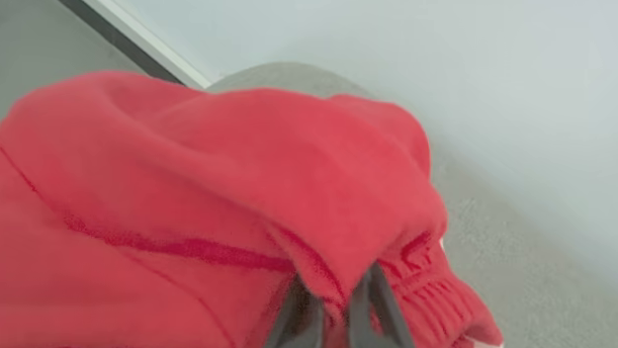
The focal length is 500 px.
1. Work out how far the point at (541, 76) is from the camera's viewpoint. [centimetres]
43
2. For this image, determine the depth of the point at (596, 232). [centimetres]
48
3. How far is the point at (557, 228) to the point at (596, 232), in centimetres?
4
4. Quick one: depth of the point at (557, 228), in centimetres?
49
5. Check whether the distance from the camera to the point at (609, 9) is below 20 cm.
No
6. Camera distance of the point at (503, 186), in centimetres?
50
